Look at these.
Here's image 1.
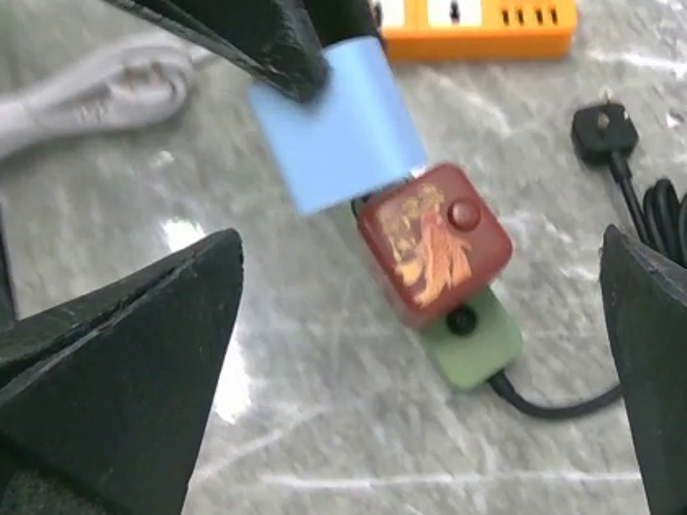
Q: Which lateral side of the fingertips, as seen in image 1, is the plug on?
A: right
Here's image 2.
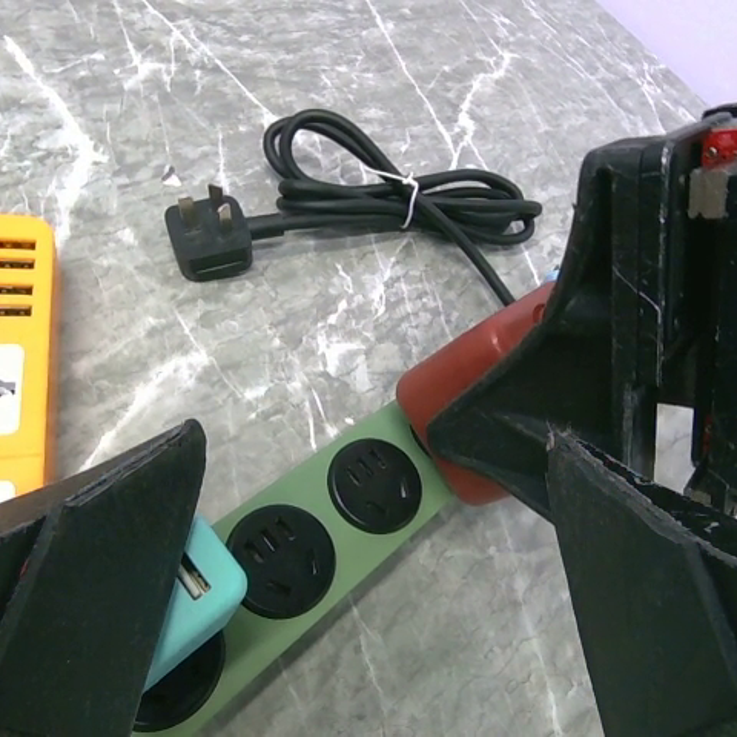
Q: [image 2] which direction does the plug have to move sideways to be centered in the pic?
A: right
